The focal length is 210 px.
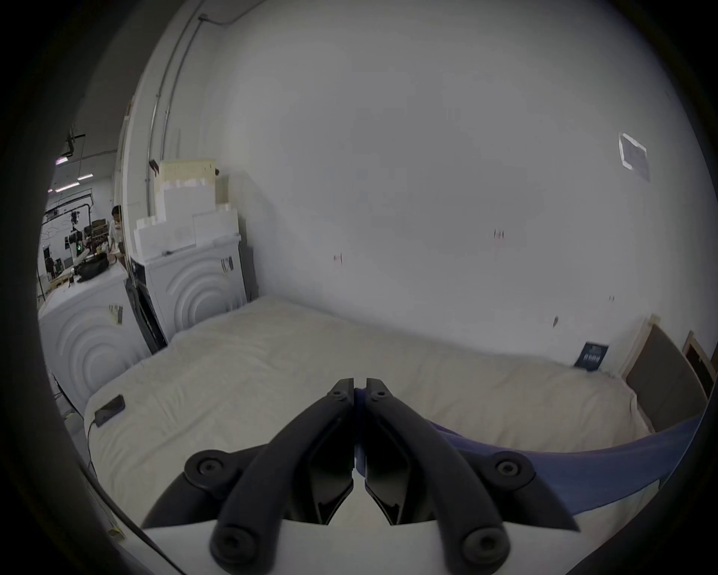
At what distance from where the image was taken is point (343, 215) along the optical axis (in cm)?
84.4

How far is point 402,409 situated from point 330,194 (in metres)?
0.89

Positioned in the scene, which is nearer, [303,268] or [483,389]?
[483,389]

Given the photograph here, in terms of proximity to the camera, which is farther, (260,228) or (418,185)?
(260,228)

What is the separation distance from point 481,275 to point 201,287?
1.24m

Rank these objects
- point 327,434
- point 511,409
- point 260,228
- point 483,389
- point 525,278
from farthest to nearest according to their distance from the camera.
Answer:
point 260,228, point 525,278, point 483,389, point 511,409, point 327,434

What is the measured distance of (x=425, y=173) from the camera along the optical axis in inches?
25.66

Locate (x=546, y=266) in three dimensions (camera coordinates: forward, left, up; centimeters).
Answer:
(56.0, -66.1, 7.7)

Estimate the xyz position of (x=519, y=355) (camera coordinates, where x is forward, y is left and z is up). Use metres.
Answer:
(0.673, -0.648, -0.270)

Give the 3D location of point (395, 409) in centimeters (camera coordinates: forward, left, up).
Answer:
(7.7, -1.5, -4.9)

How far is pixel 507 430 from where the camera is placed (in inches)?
15.22

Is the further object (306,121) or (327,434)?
(306,121)

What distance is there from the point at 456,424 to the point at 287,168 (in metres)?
1.19

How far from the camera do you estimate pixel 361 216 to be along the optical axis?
0.81 metres

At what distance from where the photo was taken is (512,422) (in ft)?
1.33

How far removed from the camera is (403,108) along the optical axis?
1.922ft

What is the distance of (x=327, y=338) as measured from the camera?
2.573ft

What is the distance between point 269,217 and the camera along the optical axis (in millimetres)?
1021

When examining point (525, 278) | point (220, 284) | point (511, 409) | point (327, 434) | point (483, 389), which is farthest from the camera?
point (220, 284)

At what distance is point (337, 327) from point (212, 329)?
55.0 centimetres

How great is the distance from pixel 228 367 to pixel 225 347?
11.5 cm

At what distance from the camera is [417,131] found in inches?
23.79

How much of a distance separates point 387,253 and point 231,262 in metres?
0.83
